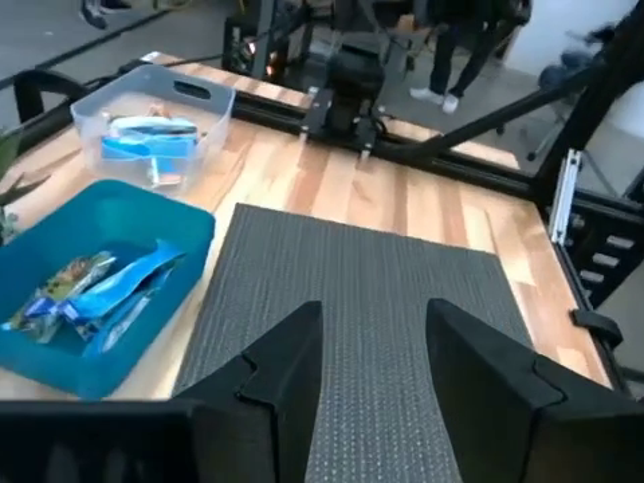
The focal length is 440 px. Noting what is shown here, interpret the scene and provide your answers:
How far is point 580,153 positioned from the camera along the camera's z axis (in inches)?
26.90

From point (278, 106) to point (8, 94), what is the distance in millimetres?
2177

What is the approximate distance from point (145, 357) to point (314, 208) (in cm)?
29.4

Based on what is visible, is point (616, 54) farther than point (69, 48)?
No

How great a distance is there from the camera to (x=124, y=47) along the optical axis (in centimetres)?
300.3

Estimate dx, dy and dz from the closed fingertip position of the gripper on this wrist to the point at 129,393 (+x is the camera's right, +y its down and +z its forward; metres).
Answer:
(-0.165, 0.099, 0.235)

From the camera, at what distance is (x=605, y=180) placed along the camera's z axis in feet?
10.059

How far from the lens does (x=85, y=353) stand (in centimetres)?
34.7

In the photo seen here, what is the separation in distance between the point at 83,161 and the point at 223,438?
0.607 m

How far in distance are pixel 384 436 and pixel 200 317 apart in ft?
0.649

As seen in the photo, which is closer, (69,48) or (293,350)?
(293,350)

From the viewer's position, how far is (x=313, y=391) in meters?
0.089

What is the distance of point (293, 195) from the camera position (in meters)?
0.602

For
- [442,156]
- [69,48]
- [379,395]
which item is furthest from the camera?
[69,48]

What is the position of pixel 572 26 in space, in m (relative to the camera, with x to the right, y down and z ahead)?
(2.025, -1.743, 3.425)

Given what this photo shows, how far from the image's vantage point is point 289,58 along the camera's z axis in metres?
2.854

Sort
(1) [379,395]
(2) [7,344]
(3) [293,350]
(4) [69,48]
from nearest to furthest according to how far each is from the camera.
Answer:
(3) [293,350] < (2) [7,344] < (1) [379,395] < (4) [69,48]

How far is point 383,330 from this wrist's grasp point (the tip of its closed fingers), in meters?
0.349

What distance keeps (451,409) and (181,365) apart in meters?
0.327

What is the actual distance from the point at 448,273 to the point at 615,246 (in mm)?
434

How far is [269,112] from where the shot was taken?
745 mm

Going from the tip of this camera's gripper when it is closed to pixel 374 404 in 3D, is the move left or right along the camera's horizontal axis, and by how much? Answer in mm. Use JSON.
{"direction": "right", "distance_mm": 33}

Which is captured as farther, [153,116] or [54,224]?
[153,116]

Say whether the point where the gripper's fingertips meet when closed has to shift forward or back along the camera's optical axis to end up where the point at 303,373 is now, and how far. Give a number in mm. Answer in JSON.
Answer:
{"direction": "back", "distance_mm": 31}

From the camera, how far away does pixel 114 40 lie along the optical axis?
304.0cm

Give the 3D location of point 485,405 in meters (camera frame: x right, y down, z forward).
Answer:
(0.028, 0.028, 0.072)

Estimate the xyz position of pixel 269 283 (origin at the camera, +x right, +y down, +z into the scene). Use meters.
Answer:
(-0.056, 0.045, 0.464)
